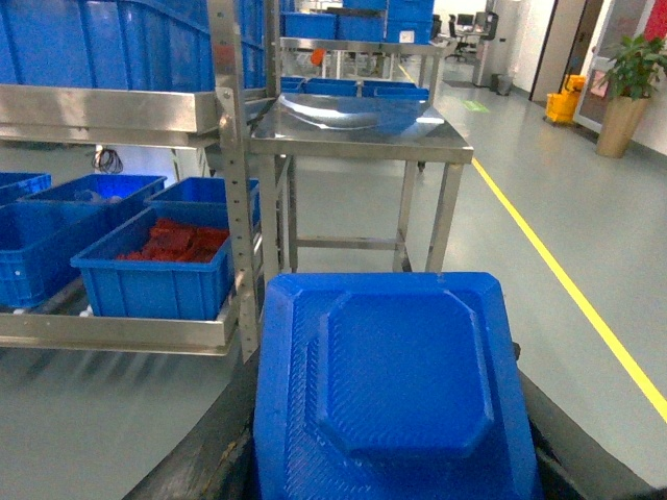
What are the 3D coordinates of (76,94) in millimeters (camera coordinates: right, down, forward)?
(-480, -301, 754)

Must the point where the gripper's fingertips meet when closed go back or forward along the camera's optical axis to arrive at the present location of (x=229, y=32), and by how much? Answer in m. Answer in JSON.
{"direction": "forward", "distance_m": 0.724}

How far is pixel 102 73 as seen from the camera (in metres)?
0.753

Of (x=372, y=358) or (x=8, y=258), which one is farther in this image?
(x=8, y=258)

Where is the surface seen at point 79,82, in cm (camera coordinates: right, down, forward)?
(-47.8, -32.4, 76.0)

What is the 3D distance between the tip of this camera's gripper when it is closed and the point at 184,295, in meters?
1.038

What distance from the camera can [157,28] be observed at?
792 mm

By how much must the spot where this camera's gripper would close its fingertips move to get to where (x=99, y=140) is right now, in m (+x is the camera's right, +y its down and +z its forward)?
(-0.468, -0.251, 0.690)

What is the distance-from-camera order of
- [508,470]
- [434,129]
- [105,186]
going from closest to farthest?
[508,470] < [434,129] < [105,186]

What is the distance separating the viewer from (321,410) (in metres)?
0.062

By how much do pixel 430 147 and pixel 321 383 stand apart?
3.351 feet

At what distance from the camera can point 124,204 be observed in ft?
4.871

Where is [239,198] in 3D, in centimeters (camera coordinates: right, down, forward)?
(-25.1, -15.0, 101.4)

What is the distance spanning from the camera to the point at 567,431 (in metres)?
0.068

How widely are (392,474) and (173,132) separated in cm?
85.7

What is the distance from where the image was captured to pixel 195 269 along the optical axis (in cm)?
101.1

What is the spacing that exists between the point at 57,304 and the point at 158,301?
294 millimetres

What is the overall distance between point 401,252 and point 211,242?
791 millimetres

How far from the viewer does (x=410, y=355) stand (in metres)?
0.066

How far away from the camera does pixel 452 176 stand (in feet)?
3.484

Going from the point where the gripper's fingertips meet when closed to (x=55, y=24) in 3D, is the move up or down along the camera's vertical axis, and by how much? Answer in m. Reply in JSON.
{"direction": "up", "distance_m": 0.427}

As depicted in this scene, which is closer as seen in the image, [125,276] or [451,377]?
[451,377]

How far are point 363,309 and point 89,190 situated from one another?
2.016m

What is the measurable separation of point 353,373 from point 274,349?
0.014 meters

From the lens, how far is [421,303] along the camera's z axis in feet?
0.225

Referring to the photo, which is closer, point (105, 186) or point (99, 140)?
point (99, 140)

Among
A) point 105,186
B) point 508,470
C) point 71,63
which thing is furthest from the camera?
point 105,186
